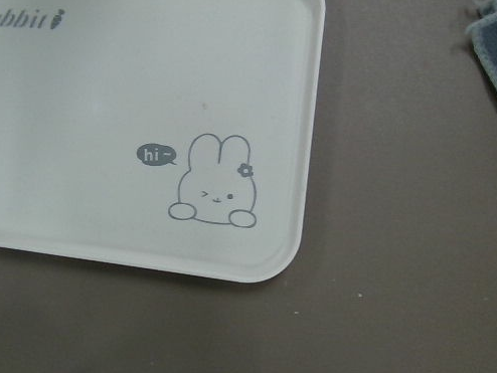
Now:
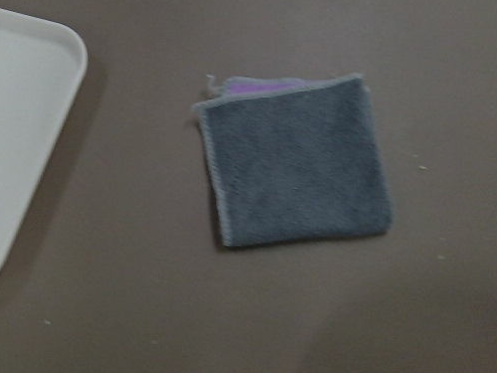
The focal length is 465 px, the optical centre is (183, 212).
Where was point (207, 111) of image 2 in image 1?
[482, 30]
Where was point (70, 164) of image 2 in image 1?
[334, 120]
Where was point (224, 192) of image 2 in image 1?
out of view
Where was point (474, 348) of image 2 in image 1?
out of view
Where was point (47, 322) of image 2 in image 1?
[358, 293]
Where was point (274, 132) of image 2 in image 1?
out of view
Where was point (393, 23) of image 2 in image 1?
out of view
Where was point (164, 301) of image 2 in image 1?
[480, 251]
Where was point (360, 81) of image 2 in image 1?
out of view
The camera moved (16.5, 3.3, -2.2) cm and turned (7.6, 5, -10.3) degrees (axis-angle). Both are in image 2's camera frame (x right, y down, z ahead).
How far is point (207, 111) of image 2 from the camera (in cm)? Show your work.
Match in image 1: (482, 30)
Lens distortion: small
Corrected for the turn = (482, 30) rotated by (-7.6, -5, 10.3) degrees = (439, 152)
Parallax in x = 439 − 207 = 232 px
Pixels from centre = 439 − 183 = 256 px
Depth = (focal length × move right − pixels from centre × move ahead) ÷ parallax = (465 × 16.5 − 256 × (-2.2)) ÷ 232 = (7672.5 − (-563.2)) ÷ 232 = 8235.7 ÷ 232 = 35.5 cm
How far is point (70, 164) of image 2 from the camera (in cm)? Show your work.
Match in image 1: (334, 120)
Lens distortion: small
Corrected for the turn = (334, 120) rotated by (-7.6, -5, 10.3) degrees = (297, 208)
Parallax in x = 297 − 70 = 227 px
Pixels from centre = 297 − 183 = 114 px
Depth = (focal length × move right − pixels from centre × move ahead) ÷ parallax = (465 × 16.5 − 114 × (-2.2)) ÷ 227 = (7672.5 − (-250.8)) ÷ 227 = 7923.3 ÷ 227 = 34.9 cm
